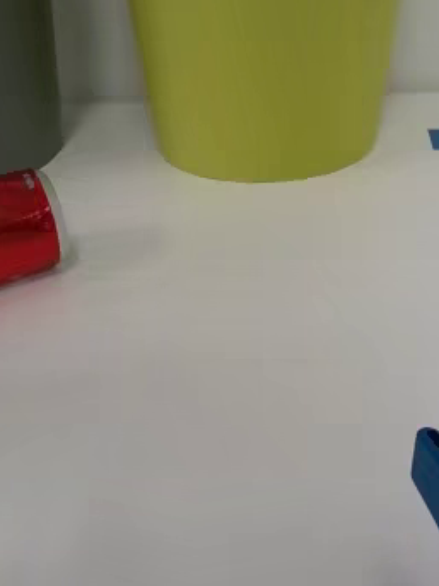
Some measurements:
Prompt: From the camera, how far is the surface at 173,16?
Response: about 15.0 inches

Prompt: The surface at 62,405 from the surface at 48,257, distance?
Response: about 3.7 inches

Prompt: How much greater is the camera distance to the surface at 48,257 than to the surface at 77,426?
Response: about 3.0 inches

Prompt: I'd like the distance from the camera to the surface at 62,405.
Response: about 10.6 inches

